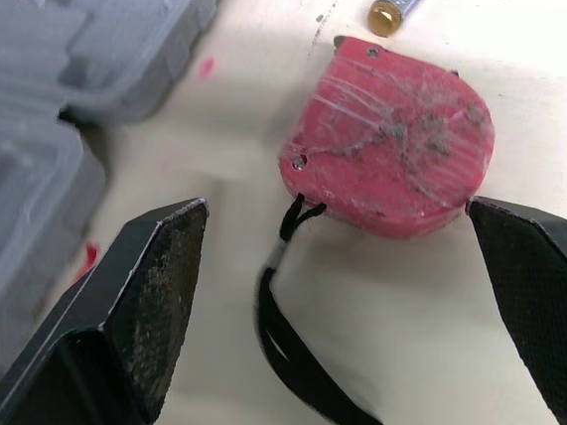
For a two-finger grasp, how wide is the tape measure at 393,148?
Roughly 54 mm.
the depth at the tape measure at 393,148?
I'd say 108 mm.
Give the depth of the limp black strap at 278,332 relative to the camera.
102 mm, roughly.
